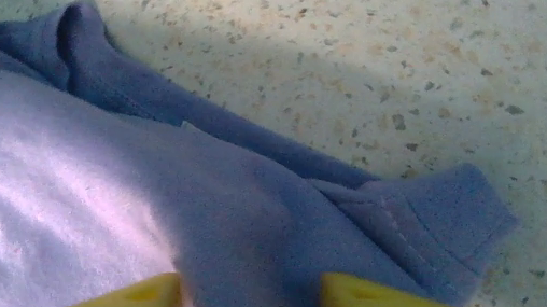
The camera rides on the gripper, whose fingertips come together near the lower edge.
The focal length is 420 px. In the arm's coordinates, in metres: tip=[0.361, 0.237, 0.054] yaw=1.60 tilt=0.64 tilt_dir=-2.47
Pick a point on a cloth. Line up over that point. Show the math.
Cloth: pixel (70, 187)
Spot straight below the gripper: (252, 294)
Error right in the picture ≈ -0.051 m
Error up in the picture ≈ 0.023 m
Picture right, in the arm's axes = (cos(yaw), sin(yaw)) = (cos(1.60), sin(1.60)) = (-0.029, 1.000)
Picture up, in the arm's axes = (-sin(yaw), cos(yaw)) = (-1.000, -0.029)
Move = error right × picture right + error up × picture up = -0.051 × (-0.029, 1.000) + 0.023 × (-1.000, -0.029) = (-0.022, -0.052) m
Goal = tip + move = (0.361, 0.237) + (-0.022, -0.052) = (0.339, 0.185) m
Distance to move = √((-0.022)² + (-0.052)²) = 0.056 m
Lined up before the move (within 0.02 m)? 0.056 ≥ 0.02, so no
